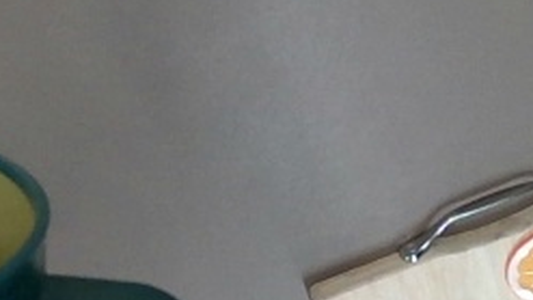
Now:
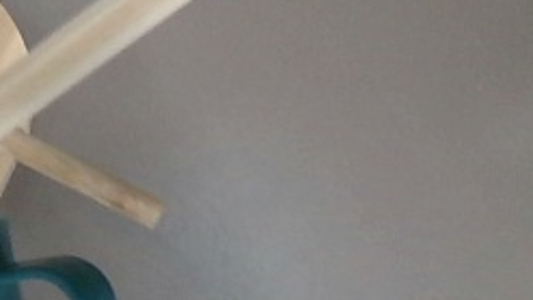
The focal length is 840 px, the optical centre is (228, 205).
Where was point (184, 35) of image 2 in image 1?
out of view
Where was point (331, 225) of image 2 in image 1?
out of view
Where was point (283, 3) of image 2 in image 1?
out of view
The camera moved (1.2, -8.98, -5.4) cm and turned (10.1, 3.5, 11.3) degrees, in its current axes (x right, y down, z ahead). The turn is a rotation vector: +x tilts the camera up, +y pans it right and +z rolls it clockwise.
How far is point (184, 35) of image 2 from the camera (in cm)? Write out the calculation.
In image 1: out of view, so can't triangulate
Depth by eye ≈ 42.4 cm
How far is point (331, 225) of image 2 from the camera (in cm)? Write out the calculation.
In image 1: out of view, so can't triangulate
Depth by eye ≈ 48.6 cm
